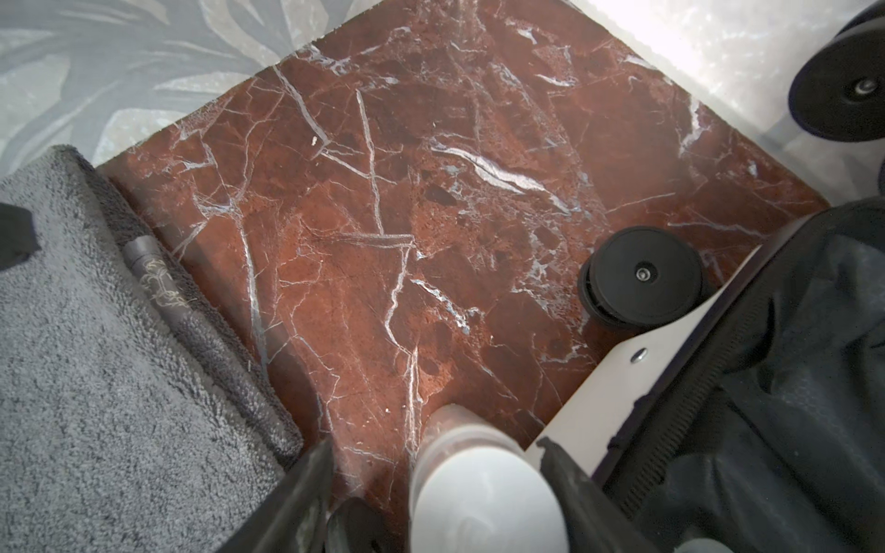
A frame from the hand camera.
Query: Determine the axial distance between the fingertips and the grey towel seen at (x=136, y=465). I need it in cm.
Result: 5 cm
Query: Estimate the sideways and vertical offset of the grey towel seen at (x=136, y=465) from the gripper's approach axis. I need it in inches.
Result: Left: 6 in and down: 3 in
